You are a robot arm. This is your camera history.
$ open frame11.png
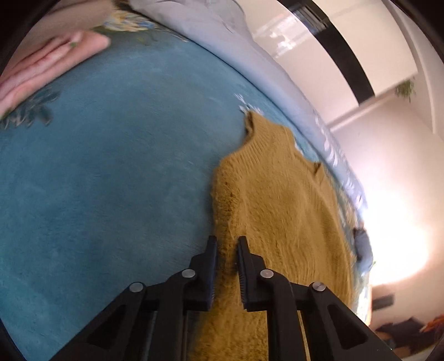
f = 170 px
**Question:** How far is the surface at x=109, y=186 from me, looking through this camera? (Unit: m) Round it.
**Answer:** 0.09

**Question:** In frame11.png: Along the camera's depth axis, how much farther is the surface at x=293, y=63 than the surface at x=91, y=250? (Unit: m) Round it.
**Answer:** 1.16

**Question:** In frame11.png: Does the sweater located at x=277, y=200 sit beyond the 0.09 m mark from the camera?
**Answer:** yes

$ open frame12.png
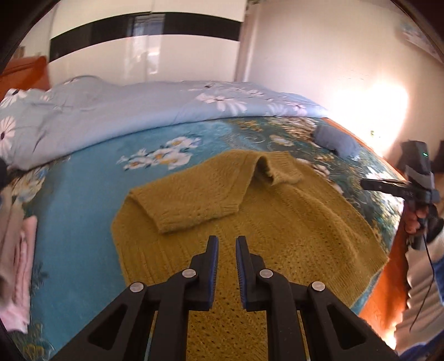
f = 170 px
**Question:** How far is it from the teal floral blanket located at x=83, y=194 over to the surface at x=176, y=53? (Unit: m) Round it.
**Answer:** 1.77

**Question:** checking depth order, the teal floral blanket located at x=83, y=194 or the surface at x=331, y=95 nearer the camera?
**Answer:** teal floral blanket located at x=83, y=194

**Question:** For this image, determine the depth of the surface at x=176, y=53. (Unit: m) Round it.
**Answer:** 1.26

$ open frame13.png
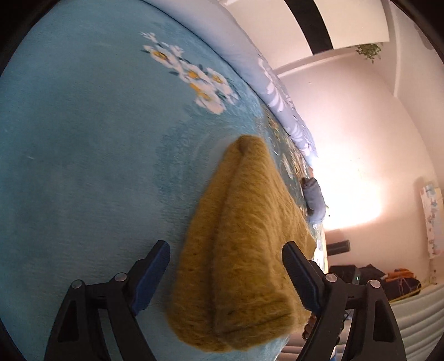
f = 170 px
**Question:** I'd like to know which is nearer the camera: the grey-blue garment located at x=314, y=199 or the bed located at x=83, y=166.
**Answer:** bed

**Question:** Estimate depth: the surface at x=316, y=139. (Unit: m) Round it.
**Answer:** 2.24

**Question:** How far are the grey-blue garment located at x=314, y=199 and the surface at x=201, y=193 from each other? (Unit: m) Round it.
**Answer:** 0.57

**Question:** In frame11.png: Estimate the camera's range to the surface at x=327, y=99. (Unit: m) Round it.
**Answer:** 1.44

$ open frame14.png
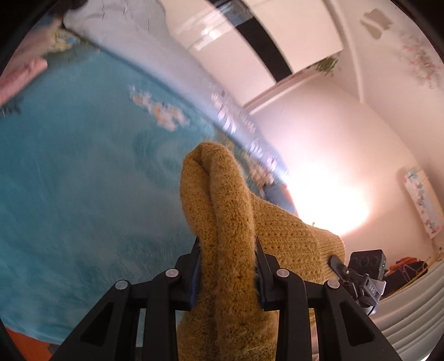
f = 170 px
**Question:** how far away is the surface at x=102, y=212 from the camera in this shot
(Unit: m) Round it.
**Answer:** 0.18

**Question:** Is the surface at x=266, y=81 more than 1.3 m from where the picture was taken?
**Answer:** yes

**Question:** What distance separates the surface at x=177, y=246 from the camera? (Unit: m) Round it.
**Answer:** 0.26

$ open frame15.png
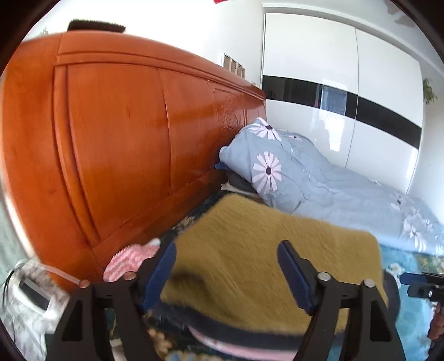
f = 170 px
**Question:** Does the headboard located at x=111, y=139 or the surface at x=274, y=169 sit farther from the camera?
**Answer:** surface at x=274, y=169

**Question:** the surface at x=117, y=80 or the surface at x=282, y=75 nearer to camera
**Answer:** surface at x=117, y=80

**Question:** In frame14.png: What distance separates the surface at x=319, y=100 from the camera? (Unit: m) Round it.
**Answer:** 2.57

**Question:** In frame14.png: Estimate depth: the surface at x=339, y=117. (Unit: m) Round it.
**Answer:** 2.24

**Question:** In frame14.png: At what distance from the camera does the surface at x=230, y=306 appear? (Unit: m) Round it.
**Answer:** 0.07

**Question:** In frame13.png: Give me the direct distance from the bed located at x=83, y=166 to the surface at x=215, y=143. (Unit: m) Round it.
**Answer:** 0.16

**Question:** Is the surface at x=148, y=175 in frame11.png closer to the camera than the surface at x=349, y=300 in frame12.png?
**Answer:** yes

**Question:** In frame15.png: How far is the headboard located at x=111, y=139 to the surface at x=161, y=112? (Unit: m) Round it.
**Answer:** 0.17

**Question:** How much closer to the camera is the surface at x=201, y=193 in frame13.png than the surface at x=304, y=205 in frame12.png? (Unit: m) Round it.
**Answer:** 0.10

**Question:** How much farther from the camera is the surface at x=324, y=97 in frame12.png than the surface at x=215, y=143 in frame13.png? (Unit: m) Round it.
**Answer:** 1.62

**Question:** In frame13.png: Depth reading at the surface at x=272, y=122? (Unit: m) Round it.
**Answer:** 0.51

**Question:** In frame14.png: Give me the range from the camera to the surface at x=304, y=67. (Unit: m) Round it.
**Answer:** 1.60

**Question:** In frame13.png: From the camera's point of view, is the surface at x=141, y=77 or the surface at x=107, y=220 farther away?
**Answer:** surface at x=141, y=77

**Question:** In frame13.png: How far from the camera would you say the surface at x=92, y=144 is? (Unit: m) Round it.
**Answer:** 0.09

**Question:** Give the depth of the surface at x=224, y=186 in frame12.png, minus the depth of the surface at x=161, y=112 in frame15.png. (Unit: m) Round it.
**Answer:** -0.13

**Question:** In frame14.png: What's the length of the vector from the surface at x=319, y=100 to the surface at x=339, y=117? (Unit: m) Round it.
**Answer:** 0.62

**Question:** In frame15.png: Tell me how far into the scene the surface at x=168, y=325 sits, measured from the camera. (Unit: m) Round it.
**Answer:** 0.26

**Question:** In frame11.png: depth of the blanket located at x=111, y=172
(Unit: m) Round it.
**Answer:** 0.09

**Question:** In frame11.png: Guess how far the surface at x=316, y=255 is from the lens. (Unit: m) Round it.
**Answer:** 0.22

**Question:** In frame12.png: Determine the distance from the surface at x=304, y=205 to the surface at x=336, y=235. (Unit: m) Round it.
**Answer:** 0.08

